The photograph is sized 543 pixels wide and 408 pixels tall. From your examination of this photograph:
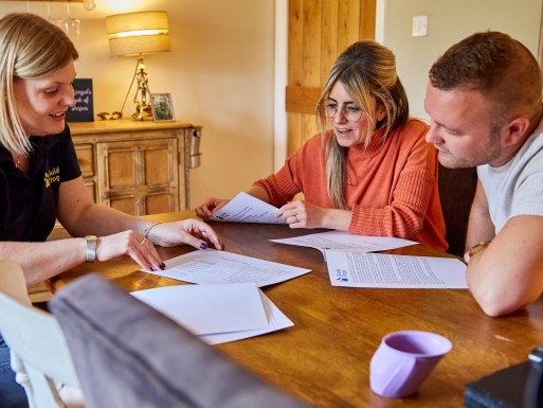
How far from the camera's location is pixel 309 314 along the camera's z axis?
1.19m

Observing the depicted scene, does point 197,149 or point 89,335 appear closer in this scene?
point 89,335

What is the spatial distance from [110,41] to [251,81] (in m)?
1.06

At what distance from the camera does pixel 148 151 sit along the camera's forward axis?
11.7 ft

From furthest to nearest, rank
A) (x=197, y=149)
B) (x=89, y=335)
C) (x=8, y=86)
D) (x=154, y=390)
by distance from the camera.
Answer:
(x=197, y=149) > (x=8, y=86) > (x=89, y=335) > (x=154, y=390)

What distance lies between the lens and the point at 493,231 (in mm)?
1772

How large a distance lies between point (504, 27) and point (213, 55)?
1876mm

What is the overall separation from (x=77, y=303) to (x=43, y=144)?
1.14 meters

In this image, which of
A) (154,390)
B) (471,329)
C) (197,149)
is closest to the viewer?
(154,390)

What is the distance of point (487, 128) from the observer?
142 centimetres

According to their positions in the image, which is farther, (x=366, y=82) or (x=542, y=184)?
(x=366, y=82)

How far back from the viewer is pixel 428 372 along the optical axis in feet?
2.84

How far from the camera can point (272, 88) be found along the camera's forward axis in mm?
4665

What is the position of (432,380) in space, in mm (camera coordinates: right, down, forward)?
(220, 243, 921)

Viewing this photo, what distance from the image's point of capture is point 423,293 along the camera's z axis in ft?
4.29

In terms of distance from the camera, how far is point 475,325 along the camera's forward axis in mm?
1136

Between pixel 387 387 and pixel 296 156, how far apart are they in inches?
56.9

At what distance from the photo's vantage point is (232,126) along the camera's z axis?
452cm

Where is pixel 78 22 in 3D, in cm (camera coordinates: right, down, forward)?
(-110, -103, 378)

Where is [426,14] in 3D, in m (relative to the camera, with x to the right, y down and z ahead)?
(0.79, -0.97, 3.53)

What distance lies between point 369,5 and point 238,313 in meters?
3.10

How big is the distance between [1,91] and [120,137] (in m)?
2.02

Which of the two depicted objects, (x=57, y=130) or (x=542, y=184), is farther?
(x=57, y=130)
